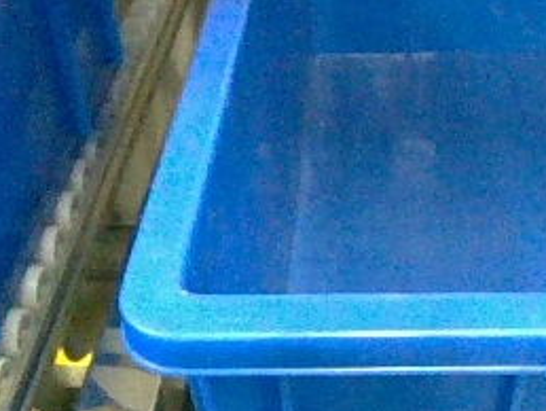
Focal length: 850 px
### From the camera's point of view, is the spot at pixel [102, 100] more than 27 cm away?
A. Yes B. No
A. Yes

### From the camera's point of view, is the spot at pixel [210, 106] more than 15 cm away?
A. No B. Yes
B. Yes

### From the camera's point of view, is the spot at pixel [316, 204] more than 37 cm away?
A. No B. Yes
B. Yes

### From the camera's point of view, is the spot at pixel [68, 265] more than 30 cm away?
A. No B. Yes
B. Yes

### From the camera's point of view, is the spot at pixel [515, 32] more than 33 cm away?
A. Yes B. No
A. Yes

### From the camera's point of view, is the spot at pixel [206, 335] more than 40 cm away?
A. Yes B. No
B. No

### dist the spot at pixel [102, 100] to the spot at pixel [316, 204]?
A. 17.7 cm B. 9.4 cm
A. 17.7 cm

